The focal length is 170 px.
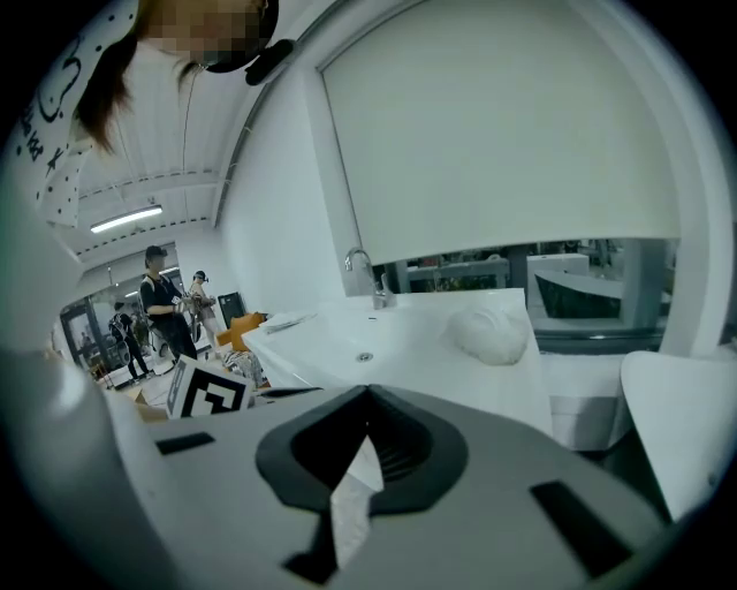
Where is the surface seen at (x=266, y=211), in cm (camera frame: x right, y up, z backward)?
(-86.7, 71.9, -124.9)

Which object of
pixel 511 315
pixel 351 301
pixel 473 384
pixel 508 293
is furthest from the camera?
pixel 351 301

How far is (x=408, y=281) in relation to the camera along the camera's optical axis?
1.41 meters

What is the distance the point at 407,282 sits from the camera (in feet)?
4.52

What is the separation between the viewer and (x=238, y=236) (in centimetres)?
195.4

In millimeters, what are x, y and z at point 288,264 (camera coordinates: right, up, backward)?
(-611, 243, -1224)

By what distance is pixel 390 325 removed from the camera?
0.62 meters

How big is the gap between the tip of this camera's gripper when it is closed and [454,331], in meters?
0.30

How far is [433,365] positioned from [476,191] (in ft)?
2.13

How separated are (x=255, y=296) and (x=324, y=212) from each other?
1878mm

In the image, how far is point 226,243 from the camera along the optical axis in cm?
265.2

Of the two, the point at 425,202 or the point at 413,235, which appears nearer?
the point at 425,202

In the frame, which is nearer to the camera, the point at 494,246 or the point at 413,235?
the point at 494,246

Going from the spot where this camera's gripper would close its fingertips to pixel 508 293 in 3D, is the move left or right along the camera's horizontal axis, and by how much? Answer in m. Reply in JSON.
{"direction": "right", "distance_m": 0.420}

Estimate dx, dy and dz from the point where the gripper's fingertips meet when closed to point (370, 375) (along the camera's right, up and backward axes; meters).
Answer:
(0.009, -0.177, -0.375)

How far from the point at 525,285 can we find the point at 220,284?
459.6 centimetres

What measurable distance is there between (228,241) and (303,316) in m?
2.91

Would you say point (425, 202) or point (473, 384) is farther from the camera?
point (425, 202)

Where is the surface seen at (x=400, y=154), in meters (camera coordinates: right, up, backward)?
(0.142, 0.656, -0.664)

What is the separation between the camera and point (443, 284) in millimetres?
1332

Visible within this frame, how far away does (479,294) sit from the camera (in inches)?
19.59

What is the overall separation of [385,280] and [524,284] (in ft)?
1.88

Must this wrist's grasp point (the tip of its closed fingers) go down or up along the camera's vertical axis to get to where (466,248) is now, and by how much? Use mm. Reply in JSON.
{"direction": "up", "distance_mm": 248}

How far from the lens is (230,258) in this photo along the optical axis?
2.62 meters

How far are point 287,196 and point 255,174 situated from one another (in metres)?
0.74

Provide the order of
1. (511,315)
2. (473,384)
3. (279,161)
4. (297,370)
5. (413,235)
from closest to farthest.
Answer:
(473,384)
(297,370)
(511,315)
(413,235)
(279,161)

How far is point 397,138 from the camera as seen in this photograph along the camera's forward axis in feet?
2.10
